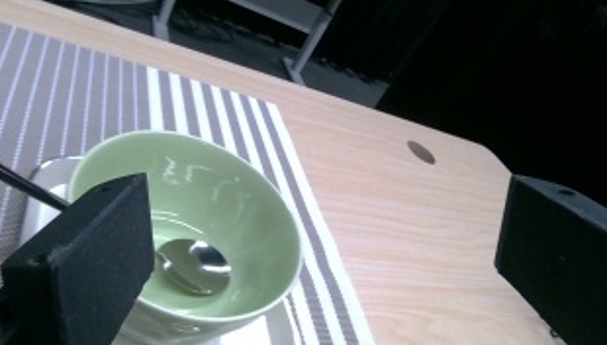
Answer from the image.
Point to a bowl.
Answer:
[206, 187]
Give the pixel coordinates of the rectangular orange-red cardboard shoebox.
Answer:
Not in the image.
